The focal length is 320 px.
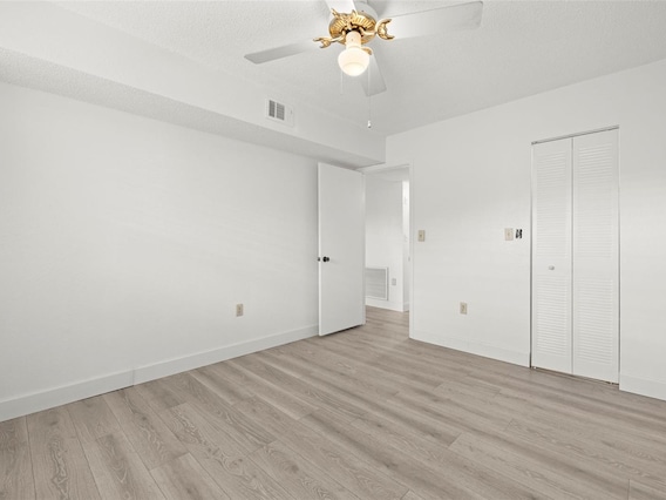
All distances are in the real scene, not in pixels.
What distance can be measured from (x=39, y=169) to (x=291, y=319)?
96.9 inches

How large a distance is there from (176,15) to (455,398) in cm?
306

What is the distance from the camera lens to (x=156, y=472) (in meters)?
1.61

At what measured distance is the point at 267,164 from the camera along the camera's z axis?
343cm

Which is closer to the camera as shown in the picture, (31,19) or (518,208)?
(31,19)

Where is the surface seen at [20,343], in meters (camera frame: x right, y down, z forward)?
(-2.03, 0.61, 2.20)

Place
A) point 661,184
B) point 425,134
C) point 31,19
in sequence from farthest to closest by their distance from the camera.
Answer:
point 425,134 → point 661,184 → point 31,19

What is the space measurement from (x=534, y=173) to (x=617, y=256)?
0.95m

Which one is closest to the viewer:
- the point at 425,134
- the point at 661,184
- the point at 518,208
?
the point at 661,184

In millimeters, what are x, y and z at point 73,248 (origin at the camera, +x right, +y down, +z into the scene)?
(-1831, -13, 2374)

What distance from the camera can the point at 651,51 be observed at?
2099mm

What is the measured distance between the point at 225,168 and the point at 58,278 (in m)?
1.54

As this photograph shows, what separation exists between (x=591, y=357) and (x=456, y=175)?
79.6 inches

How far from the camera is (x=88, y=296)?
2437mm

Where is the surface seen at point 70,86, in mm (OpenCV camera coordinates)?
(-1697, -1065, 2181)

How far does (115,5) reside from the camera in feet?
6.17

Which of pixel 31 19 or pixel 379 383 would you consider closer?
pixel 31 19

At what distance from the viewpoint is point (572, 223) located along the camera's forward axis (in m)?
2.61

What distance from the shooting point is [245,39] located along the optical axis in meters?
2.13

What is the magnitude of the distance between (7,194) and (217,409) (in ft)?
6.30

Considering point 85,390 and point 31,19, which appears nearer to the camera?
point 31,19

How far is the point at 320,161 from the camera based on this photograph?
3935 millimetres

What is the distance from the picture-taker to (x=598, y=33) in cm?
194
